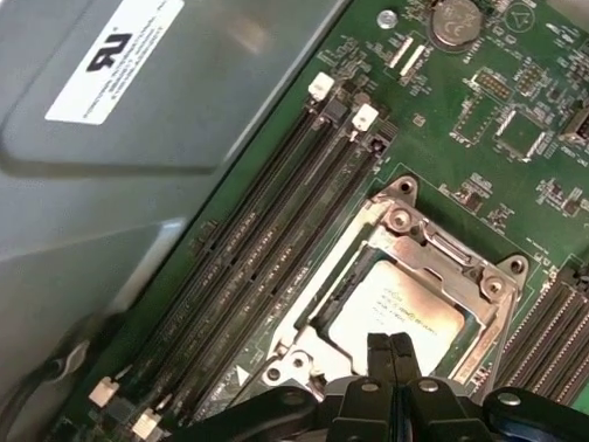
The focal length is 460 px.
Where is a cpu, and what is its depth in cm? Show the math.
Pixel: (395, 311)
Edges: (349, 299), (438, 362)
Size in the image = sqrt((438 - 349)^2 + (362 - 299)^2) = 109 px
Physical size ≈ 4.3 cm
Depth = focal length * physical size / size in the image = 460 * 4.3 / 109 = 18.1 cm
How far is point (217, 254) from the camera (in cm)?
18.6
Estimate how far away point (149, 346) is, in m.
0.189
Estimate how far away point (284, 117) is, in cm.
19.1
